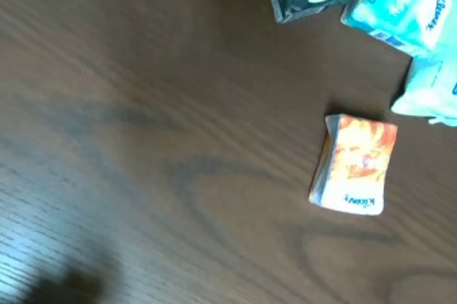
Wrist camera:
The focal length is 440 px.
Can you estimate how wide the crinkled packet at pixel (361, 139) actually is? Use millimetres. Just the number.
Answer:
49
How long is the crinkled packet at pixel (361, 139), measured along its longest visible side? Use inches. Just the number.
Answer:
2.8
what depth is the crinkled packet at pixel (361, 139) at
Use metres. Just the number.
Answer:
0.336
